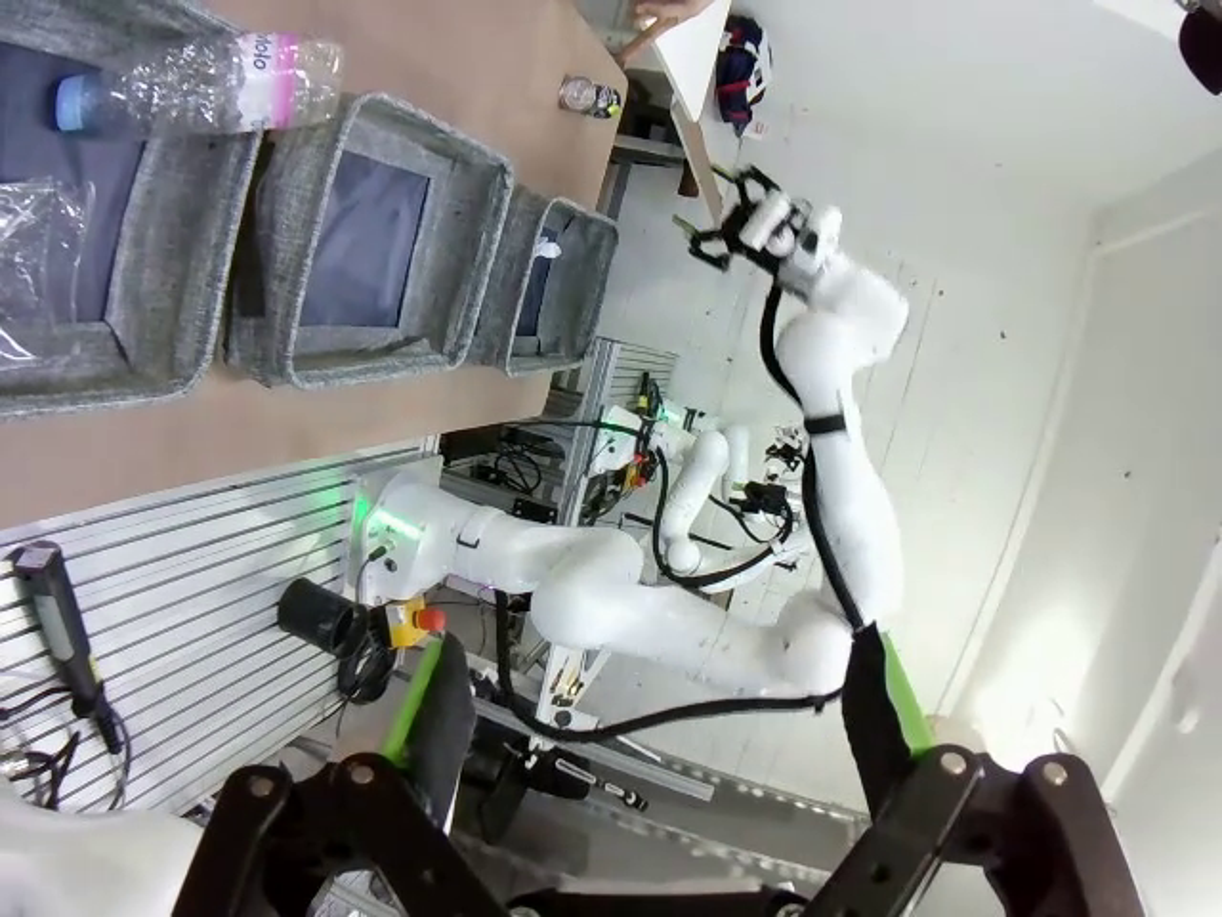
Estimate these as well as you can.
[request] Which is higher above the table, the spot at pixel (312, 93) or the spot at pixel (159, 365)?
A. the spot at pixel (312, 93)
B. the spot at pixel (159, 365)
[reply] A. the spot at pixel (312, 93)
